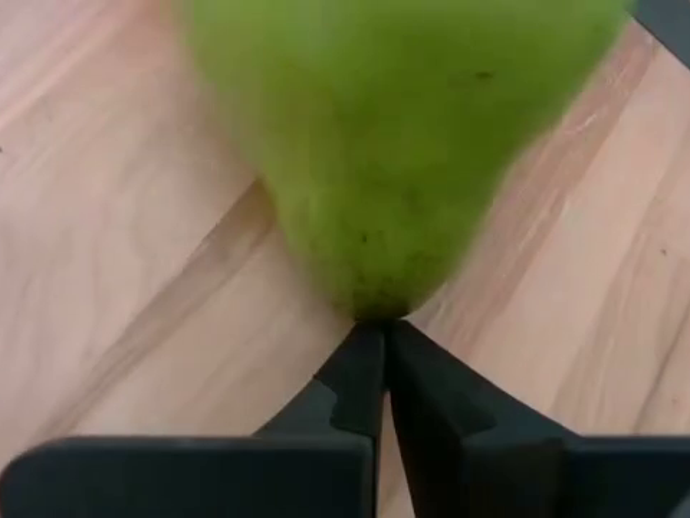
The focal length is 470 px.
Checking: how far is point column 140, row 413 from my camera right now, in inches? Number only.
3.0
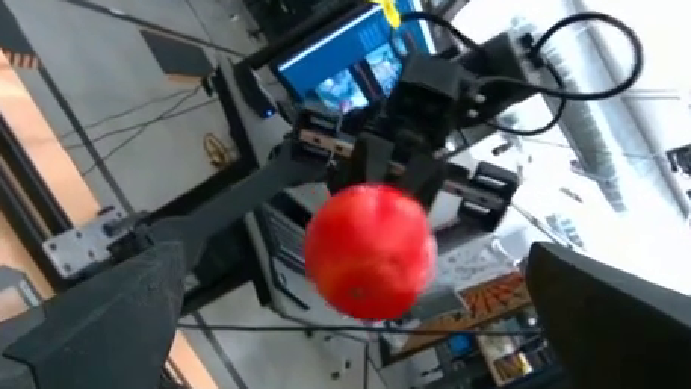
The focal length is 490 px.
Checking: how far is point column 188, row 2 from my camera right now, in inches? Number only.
206.8
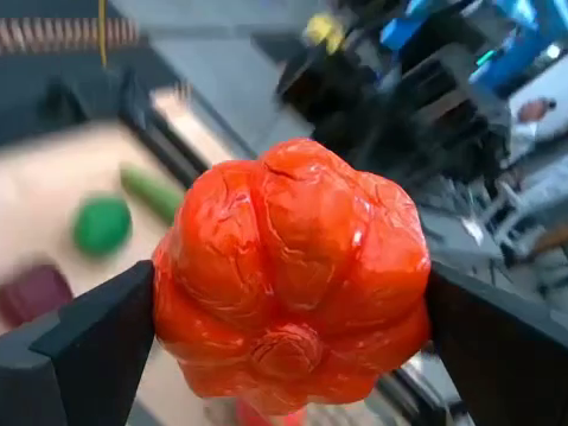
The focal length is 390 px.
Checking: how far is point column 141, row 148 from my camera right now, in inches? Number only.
24.1
